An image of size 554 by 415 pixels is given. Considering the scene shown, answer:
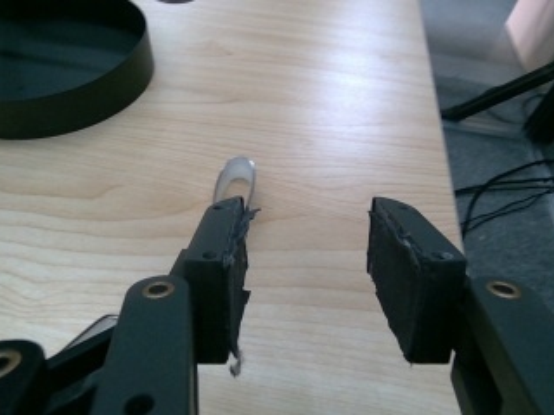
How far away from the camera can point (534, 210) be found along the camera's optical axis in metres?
1.106

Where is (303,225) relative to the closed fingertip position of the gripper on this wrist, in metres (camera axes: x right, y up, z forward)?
(0.006, -0.004, 0.097)

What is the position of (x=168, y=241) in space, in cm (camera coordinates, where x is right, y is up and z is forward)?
(-5.7, -1.8, 19.8)

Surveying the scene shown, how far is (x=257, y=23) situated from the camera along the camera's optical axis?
353mm

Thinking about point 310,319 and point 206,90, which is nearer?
point 310,319

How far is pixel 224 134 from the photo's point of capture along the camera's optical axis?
0.830ft

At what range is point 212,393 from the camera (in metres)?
0.154

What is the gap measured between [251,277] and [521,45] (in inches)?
78.40

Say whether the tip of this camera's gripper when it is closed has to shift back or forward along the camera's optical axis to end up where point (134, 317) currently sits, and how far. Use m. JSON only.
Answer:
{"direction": "back", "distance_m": 0.050}

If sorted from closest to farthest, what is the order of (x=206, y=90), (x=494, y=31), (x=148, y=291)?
(x=148, y=291), (x=206, y=90), (x=494, y=31)

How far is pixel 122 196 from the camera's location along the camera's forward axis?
0.215 meters

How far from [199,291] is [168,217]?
0.463 feet

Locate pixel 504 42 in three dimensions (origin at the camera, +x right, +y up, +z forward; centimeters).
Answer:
(106.0, 77.1, 173.6)

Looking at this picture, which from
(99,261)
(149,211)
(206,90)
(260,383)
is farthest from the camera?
(206,90)

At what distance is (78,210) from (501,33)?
2139mm

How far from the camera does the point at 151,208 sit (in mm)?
211

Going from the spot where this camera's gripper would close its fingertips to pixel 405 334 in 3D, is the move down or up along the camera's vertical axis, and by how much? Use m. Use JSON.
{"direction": "down", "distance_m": 0.020}

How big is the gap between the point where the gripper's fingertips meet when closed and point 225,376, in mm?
85

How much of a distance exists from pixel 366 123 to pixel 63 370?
24.5 cm

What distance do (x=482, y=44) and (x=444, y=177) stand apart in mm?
1841

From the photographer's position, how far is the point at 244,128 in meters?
0.258

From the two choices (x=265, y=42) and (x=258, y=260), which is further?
(x=265, y=42)

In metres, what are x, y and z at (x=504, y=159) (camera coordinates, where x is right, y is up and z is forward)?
(0.755, 0.158, 1.239)

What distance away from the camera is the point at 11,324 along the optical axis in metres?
0.166

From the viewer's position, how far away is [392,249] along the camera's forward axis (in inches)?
3.42

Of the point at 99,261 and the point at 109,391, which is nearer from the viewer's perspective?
the point at 109,391
